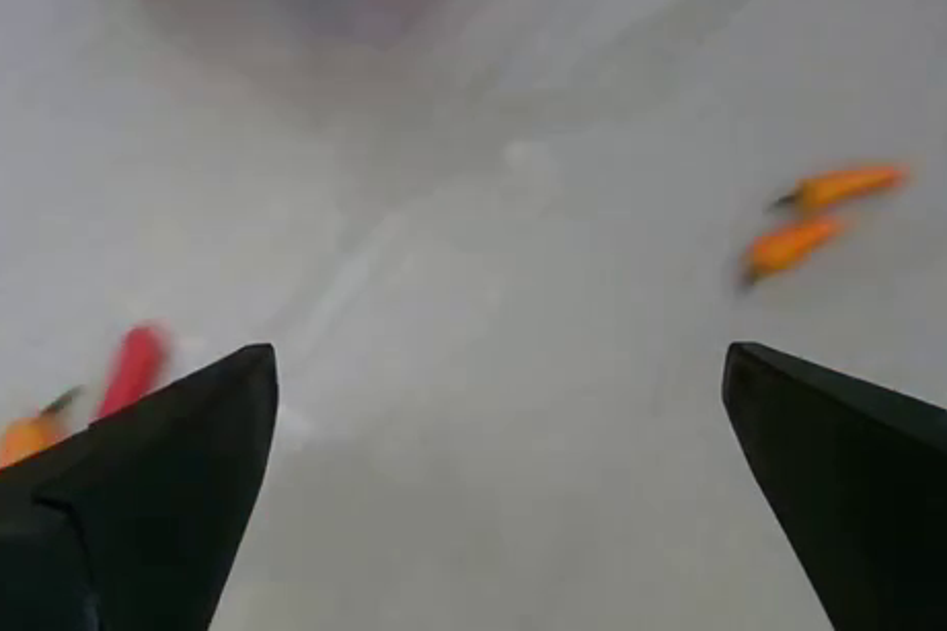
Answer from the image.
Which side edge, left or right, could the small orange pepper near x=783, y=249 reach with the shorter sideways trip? right
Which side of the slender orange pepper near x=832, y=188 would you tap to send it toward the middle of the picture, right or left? right
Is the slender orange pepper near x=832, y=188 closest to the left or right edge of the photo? right
